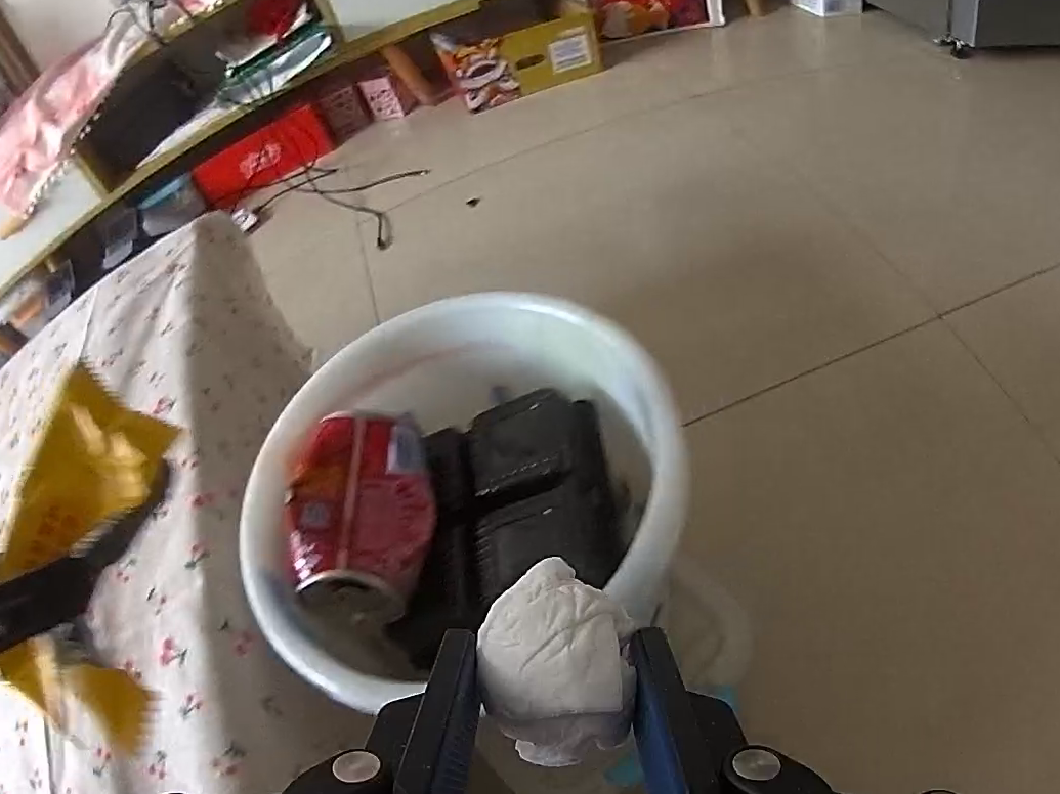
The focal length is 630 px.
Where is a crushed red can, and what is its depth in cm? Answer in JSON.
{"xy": [358, 516], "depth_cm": 25.3}
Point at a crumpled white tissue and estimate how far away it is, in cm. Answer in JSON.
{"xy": [558, 654], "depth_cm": 10.9}
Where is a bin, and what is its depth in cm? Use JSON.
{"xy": [661, 403], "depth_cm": 23.4}
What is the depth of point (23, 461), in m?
0.32
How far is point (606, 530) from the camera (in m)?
0.26
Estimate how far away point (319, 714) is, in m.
0.25
